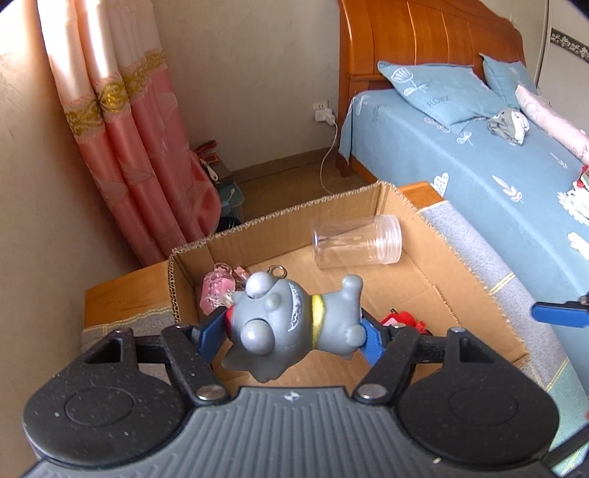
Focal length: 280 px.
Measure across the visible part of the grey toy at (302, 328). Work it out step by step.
Physical span ≈ 6.4 cm
Endpoints: (226, 326), (364, 330)
Span in pixels = √((364 − 226)² + (330 − 326)²) = 138 px
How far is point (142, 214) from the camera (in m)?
0.500
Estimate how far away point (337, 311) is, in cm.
12.4
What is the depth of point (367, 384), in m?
0.064
